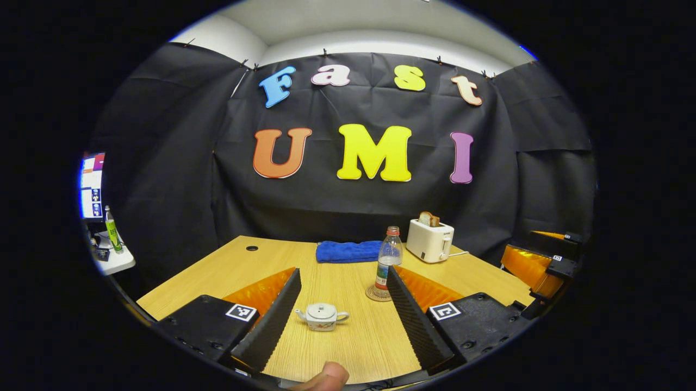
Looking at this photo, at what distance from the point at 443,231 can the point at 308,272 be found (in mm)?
494

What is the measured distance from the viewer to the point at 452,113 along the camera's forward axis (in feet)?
2.288

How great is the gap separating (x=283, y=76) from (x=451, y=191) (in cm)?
122.2

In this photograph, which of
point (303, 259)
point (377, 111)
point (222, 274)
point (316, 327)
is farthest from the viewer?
point (377, 111)

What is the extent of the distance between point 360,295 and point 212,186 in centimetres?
89.1

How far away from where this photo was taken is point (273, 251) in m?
0.632

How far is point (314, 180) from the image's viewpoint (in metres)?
0.771

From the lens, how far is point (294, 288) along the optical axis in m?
0.116

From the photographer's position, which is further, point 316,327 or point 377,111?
point 377,111

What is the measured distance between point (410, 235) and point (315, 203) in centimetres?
44.9

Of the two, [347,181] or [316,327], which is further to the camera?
[347,181]

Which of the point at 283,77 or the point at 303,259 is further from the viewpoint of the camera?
the point at 283,77

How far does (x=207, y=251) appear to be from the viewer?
26.35 inches

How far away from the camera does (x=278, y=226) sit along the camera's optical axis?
0.773 m

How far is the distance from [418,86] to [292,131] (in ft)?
2.452

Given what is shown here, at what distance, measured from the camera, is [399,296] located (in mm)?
101

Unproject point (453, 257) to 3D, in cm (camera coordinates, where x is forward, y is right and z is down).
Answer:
(60.5, 46.5, 29.1)

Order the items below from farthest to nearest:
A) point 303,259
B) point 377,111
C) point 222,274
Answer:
1. point 377,111
2. point 303,259
3. point 222,274

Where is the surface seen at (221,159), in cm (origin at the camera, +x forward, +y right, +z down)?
(72.8, -65.1, -22.5)

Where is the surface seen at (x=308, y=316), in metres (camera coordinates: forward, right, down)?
(0.241, -0.068, 0.245)

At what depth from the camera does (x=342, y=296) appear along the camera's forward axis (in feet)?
1.271

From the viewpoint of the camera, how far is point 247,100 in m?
0.771

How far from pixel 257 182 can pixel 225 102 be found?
2.084 feet
